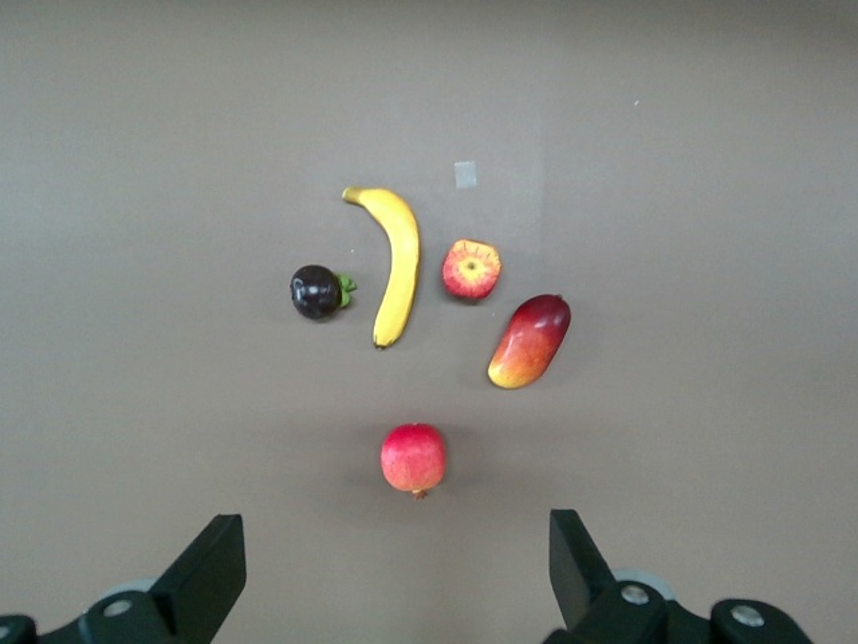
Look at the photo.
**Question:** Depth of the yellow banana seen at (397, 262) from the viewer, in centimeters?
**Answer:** 59 cm

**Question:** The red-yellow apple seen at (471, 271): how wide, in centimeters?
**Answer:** 6 cm

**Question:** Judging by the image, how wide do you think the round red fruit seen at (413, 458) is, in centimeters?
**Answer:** 8 cm

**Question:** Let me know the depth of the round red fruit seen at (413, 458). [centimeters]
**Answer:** 58 cm

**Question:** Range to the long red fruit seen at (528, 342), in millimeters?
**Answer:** 572 mm

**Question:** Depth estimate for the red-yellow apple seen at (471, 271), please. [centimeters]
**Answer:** 56 cm

